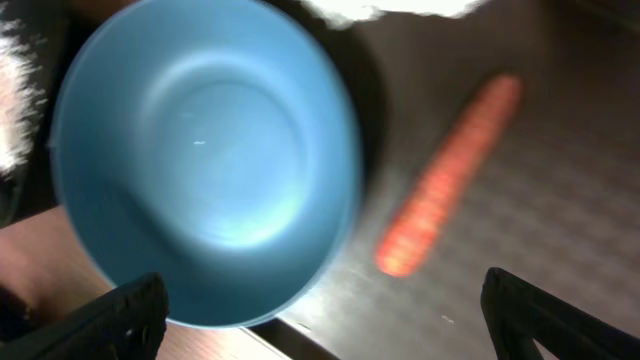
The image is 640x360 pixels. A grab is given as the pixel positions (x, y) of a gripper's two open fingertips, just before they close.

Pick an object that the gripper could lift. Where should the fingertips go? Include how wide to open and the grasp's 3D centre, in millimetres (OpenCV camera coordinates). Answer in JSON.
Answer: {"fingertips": [[407, 155], [474, 193]], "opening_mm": 47, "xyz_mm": [77, -3, 202]}

